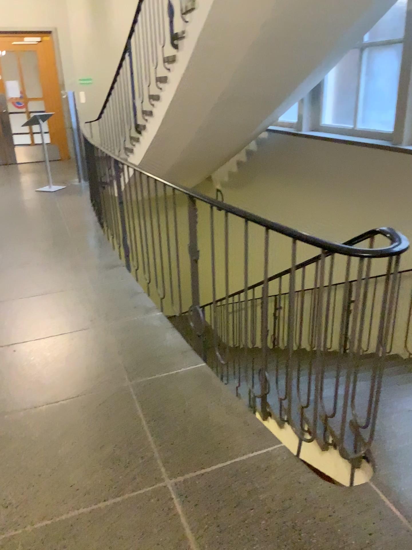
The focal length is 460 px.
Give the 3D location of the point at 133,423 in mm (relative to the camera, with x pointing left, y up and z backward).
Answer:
(323, -690, -2039)

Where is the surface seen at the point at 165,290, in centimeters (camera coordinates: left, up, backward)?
(25, -13, -282)

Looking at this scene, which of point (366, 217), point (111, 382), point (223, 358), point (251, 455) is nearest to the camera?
point (251, 455)

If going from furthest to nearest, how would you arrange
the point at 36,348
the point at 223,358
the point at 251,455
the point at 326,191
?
1. the point at 326,191
2. the point at 223,358
3. the point at 36,348
4. the point at 251,455

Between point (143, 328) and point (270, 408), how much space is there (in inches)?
39.4

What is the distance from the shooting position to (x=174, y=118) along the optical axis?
4688mm

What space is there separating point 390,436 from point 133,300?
194 cm

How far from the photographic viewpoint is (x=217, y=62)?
12.4 ft

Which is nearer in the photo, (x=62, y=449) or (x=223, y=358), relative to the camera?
(x=62, y=449)

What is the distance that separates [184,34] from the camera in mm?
3654

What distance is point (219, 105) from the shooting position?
4.45m

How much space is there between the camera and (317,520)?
1.55m

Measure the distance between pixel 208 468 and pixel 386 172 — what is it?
3.43 metres

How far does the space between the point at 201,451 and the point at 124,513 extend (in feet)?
1.28

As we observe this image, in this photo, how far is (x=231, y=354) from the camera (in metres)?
3.58

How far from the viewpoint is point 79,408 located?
2146mm

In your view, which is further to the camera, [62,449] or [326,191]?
[326,191]

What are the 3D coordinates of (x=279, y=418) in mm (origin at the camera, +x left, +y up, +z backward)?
(-453, -919, -2791)

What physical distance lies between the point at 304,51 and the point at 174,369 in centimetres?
287

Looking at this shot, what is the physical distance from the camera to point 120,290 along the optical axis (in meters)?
3.40

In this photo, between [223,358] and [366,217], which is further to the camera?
[366,217]

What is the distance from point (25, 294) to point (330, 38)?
3107 mm

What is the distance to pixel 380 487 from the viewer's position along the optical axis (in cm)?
168
